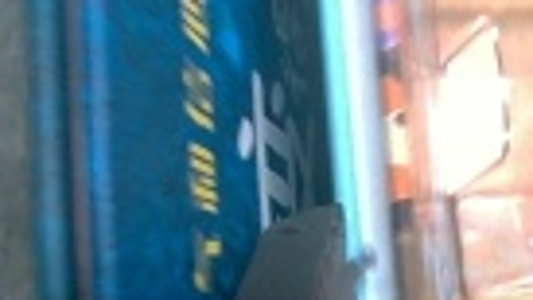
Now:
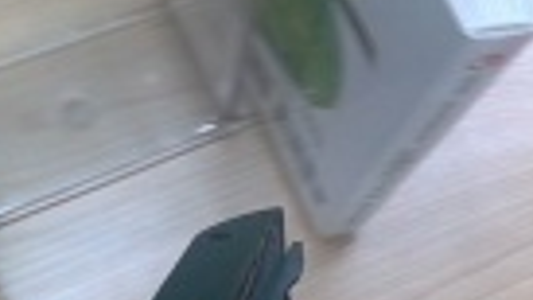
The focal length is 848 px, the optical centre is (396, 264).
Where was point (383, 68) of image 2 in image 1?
out of view
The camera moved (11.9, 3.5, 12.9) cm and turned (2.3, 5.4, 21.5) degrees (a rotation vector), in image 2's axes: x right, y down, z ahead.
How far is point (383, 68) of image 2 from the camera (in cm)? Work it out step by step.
In image 1: out of view, so can't triangulate
Estimated depth ≈ 17.7 cm
